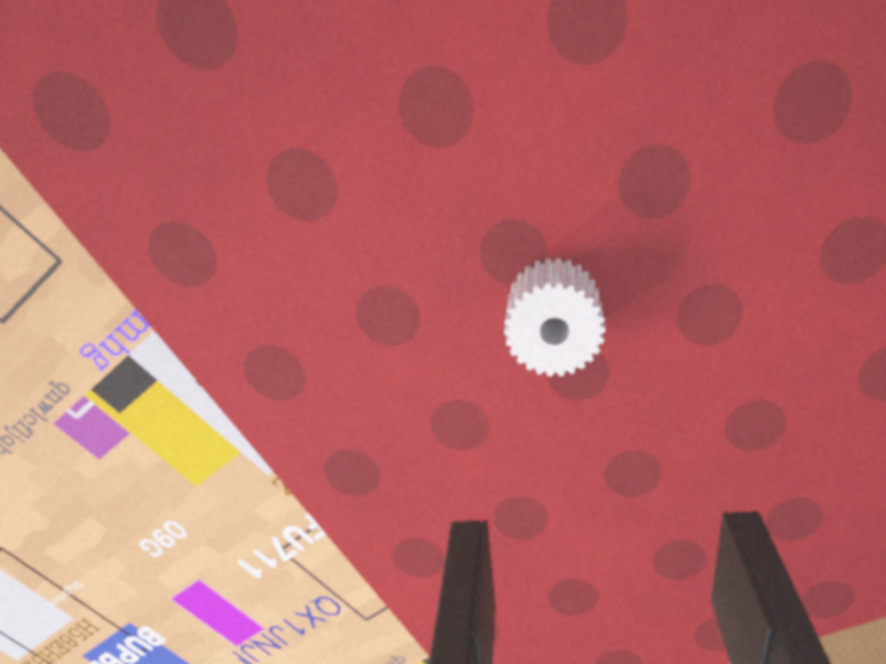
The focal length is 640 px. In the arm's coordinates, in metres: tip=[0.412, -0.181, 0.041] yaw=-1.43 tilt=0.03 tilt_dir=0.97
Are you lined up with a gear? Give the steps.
Gear: pixel (554, 332)
Spot straight below the gripper: (579, 336)
Offset right in the picture ≈ -0.008 m
Offset up in the picture ≈ 0.008 m
Picture right, in the arm's axes = (cos(yaw), sin(yaw)) = (cos(-1.43), sin(-1.43)) = (0.140, -0.990)
Picture up, in the arm's axes = (-sin(yaw), cos(yaw)) = (0.990, 0.140)
Move = offset right * picture right + offset up * picture up = -0.008 * (0.140, -0.990) + 0.008 * (0.990, 0.140) = (0.007, 0.009) m
Goal = tip + move = (0.412, -0.181) + (0.007, 0.009) = (0.419, -0.172) m
Length of the move = sqrt(0.007^2 + 0.009^2) = 0.011 m
Lined up (within 0.02 m)? 0.011 < 0.02, so yes
